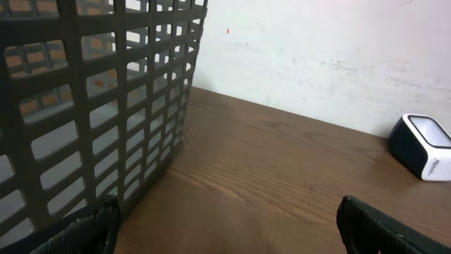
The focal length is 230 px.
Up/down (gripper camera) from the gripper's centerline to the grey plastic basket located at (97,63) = up
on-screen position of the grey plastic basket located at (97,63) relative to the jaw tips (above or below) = above
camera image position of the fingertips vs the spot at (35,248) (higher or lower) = higher
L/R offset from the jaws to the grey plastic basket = 8 centimeters left
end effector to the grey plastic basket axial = 7 centimeters
